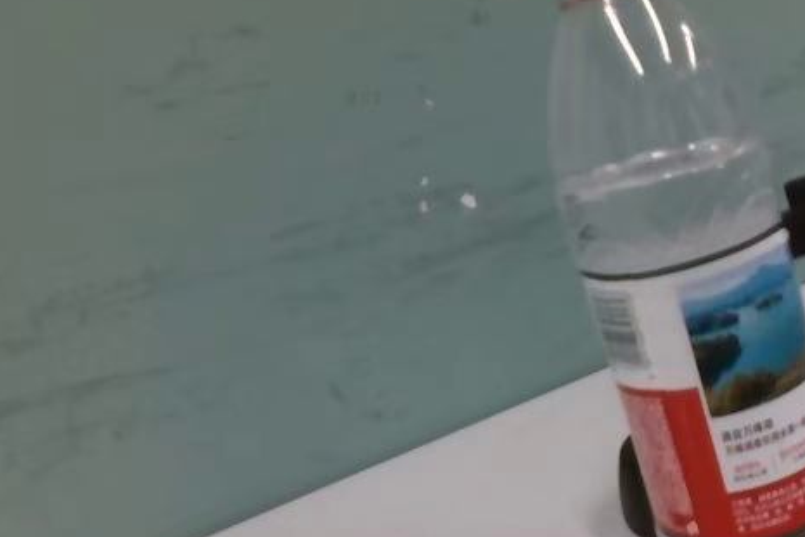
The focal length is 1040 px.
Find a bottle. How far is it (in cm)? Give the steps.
Position in the image: (662, 168)
Edge pixels: (588, 294), (789, 247)
Size in the image = sqrt((789 - 588)^2 + (294 - 247)^2) = 206 px
True size: about 6.0 cm
Depth = focal length * true size / size in the image = 1040 * 6.0 / 206 = 30.3 cm
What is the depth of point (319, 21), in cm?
54.3
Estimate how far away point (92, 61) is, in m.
0.506
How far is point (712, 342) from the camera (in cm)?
29.8
